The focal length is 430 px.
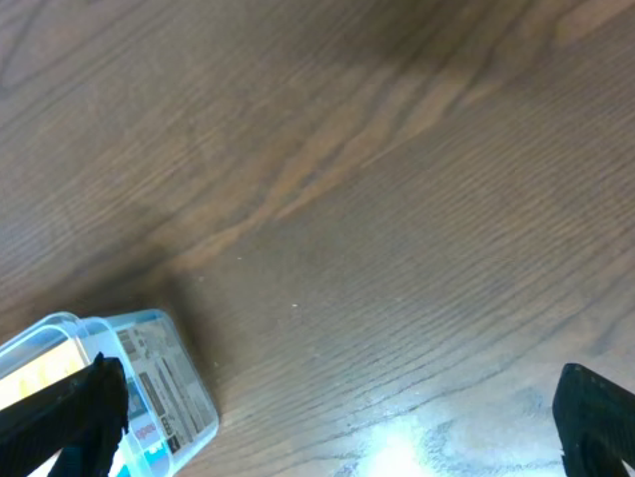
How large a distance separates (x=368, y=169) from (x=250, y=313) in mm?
140

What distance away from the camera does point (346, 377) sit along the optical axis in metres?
0.311

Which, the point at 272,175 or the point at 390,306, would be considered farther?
the point at 272,175

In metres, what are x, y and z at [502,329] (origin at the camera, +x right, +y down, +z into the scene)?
(0.121, 0.060, 0.277)

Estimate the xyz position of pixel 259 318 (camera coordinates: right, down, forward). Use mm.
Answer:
(-43, 61, 331)

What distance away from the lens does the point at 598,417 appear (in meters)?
0.077

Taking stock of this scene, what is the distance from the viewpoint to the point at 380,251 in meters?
0.301

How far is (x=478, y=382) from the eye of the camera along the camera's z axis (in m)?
0.282

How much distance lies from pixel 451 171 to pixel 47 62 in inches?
14.17

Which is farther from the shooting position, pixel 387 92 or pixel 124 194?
pixel 124 194

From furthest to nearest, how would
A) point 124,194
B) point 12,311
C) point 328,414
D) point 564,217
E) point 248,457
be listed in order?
point 12,311 → point 124,194 → point 248,457 → point 328,414 → point 564,217

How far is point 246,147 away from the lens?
332mm

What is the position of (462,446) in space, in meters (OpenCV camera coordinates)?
(0.098, 0.141, 0.286)

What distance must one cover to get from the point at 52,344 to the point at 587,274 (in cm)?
34.0

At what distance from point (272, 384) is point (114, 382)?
0.819ft

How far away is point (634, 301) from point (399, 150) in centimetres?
17.4

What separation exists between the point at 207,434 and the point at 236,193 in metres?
0.182

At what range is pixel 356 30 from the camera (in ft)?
0.996

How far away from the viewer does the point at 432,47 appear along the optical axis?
11.31 inches

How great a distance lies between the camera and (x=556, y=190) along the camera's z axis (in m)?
0.265

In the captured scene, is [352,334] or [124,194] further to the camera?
[124,194]

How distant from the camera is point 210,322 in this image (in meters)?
0.345

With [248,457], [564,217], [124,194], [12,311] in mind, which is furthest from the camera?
[12,311]
